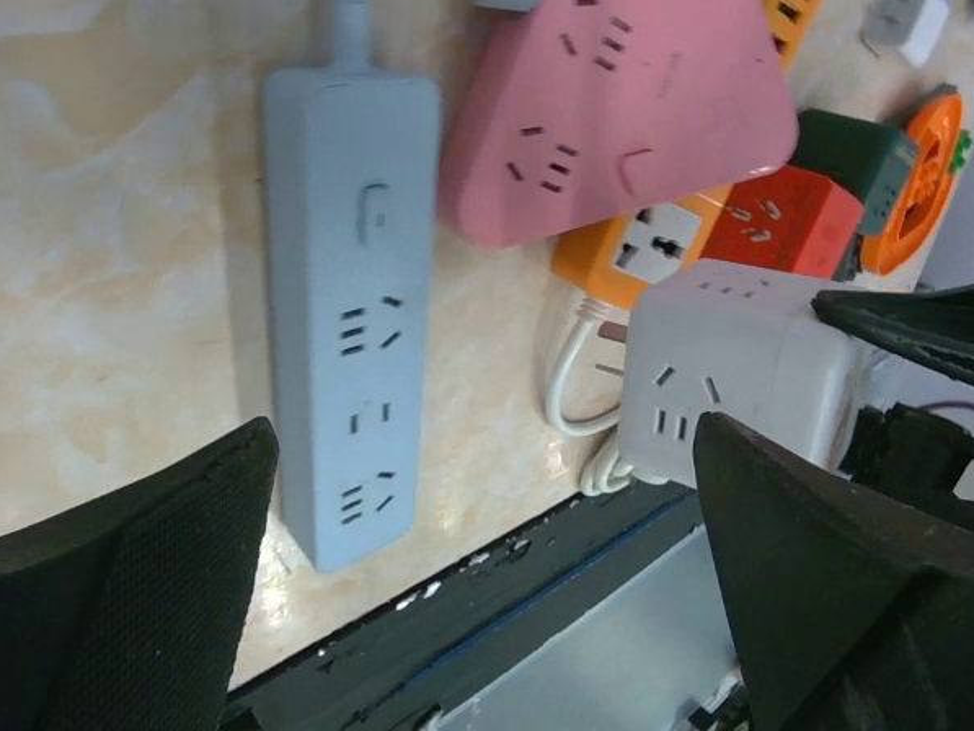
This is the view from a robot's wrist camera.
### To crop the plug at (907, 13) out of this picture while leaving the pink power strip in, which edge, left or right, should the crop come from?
right

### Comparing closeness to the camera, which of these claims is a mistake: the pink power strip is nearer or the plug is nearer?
the plug is nearer

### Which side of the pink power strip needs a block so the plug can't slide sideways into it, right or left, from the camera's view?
right

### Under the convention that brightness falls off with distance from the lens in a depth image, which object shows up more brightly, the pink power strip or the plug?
the pink power strip

